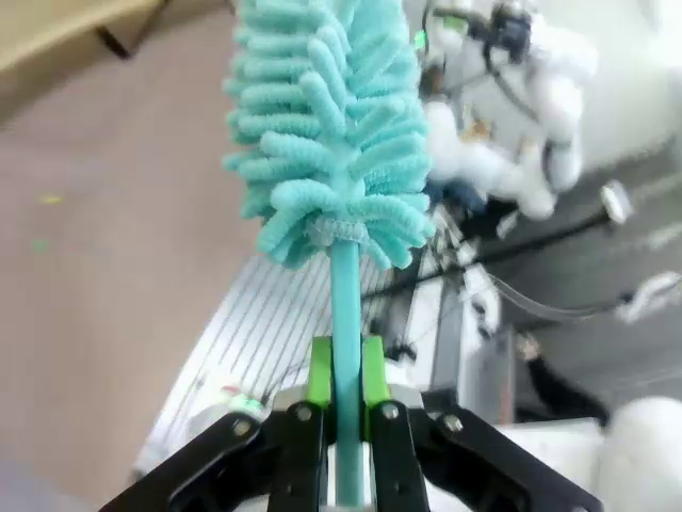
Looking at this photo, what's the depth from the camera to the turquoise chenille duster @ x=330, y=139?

Roughly 128 millimetres from the viewpoint.

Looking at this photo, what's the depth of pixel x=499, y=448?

Roughly 91 millimetres from the viewpoint.

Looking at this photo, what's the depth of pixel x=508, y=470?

Roughly 83 millimetres from the viewpoint.

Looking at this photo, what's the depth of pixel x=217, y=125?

Roughly 705 millimetres from the viewpoint.

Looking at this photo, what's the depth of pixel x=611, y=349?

Roughly 2112 millimetres from the viewpoint.

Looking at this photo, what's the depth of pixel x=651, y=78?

Roughly 2572 millimetres from the viewpoint.

